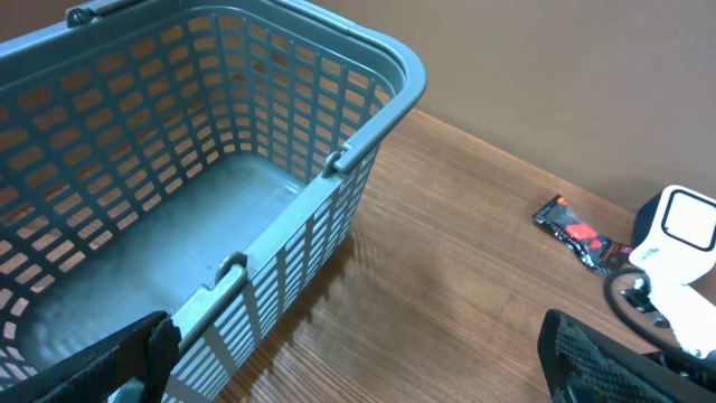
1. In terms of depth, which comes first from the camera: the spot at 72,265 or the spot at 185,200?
The spot at 72,265
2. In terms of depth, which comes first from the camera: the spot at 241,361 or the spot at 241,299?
The spot at 241,299
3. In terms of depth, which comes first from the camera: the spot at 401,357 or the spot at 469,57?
The spot at 401,357
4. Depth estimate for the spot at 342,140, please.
About 17.5 inches
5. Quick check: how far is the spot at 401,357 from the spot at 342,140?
About 10.8 inches
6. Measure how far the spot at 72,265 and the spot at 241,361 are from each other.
About 9.3 inches
